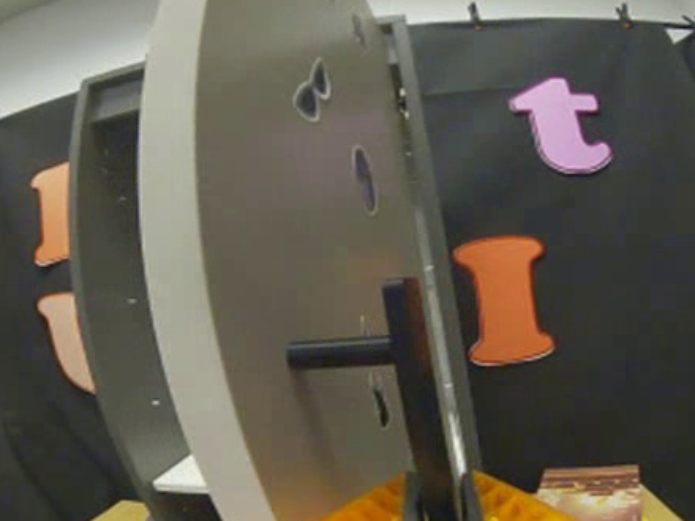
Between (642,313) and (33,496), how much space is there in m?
1.36

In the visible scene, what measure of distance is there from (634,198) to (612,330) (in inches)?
11.03

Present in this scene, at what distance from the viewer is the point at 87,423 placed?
3.048 ft

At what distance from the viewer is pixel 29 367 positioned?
0.91 meters

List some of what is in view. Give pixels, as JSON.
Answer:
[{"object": "dark handle", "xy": [411, 397]}]

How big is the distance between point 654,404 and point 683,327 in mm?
177

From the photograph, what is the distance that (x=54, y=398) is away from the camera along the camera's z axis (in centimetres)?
91.4

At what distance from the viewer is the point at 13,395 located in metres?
0.89

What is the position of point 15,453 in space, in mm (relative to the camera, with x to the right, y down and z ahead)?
(-770, 463, 867)

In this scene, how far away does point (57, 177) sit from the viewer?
0.99 meters

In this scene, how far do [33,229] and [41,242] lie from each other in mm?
40

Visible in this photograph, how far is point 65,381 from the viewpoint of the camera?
92.9 centimetres

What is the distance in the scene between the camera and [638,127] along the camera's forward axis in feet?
2.62

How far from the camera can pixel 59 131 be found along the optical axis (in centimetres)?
100.4

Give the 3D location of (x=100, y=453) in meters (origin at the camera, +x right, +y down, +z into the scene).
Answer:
(-0.556, 0.458, 0.925)
